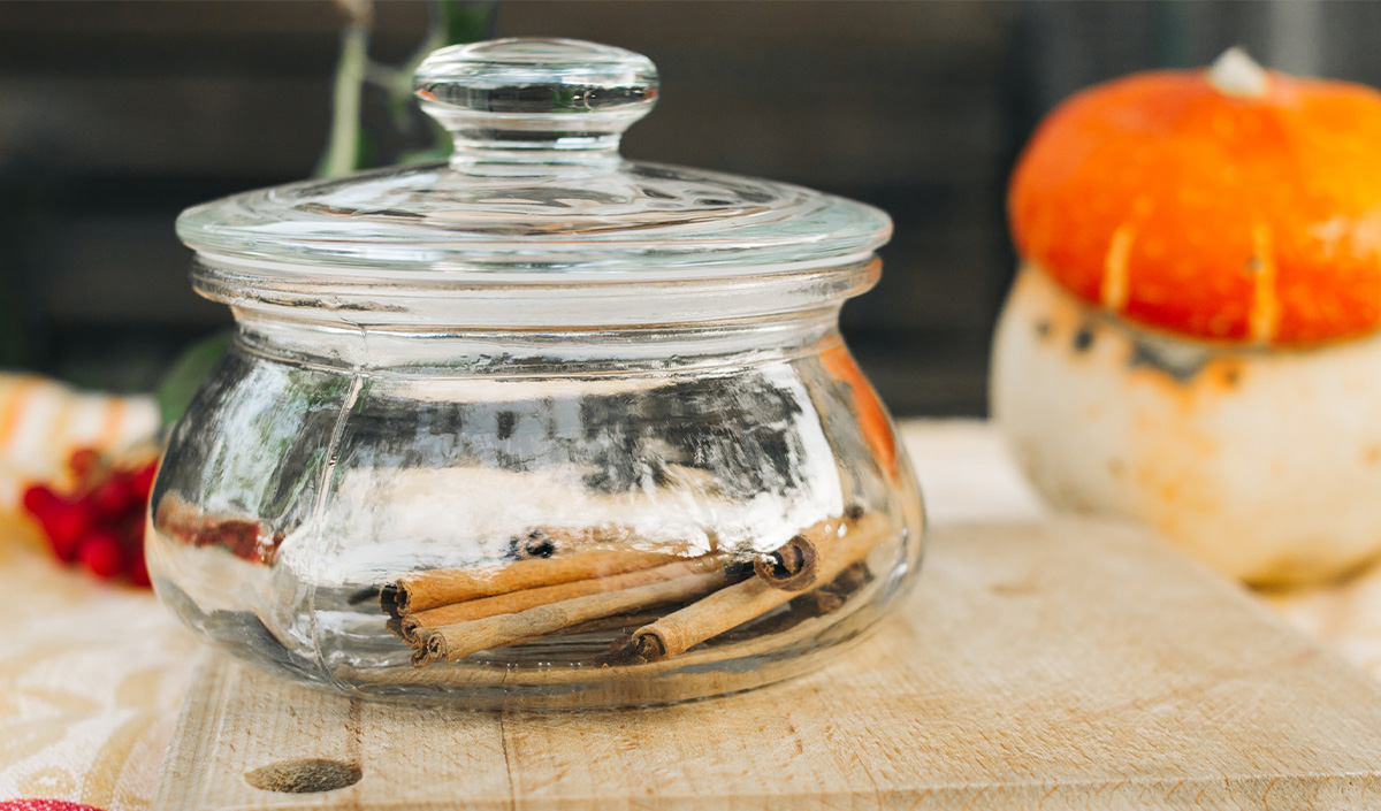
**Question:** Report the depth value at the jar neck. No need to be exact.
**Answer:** Approximately 0.34 meters.

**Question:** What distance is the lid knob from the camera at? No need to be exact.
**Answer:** Approximately 0.35 meters.

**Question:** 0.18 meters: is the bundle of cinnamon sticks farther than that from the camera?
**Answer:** Yes.

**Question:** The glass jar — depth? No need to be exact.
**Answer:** Approximately 0.33 meters.

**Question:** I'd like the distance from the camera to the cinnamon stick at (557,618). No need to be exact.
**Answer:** Approximately 0.34 meters.

